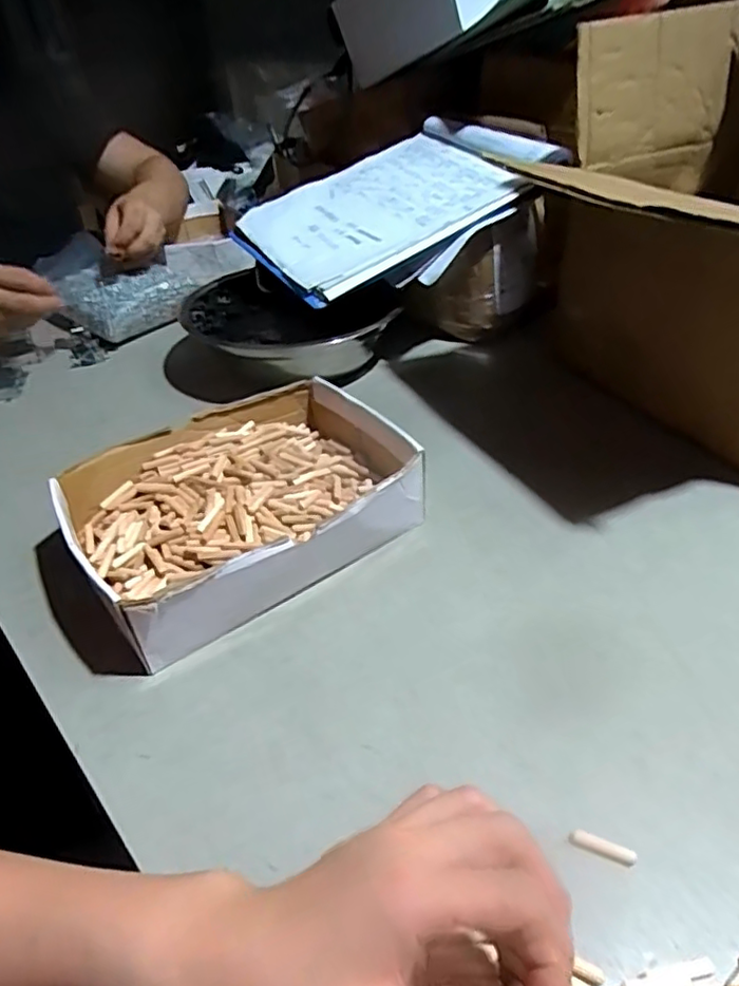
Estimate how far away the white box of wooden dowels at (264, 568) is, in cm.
49.6
